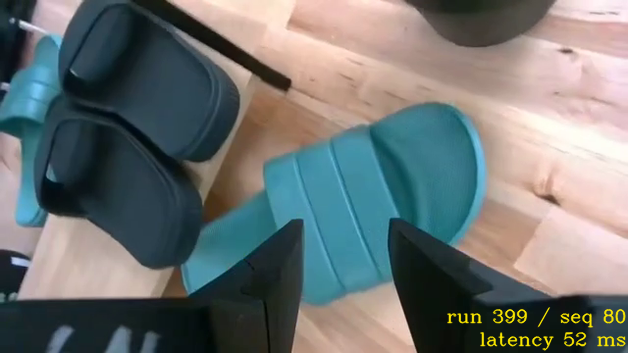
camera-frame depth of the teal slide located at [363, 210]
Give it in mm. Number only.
189
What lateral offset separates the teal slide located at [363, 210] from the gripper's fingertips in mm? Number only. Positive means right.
15
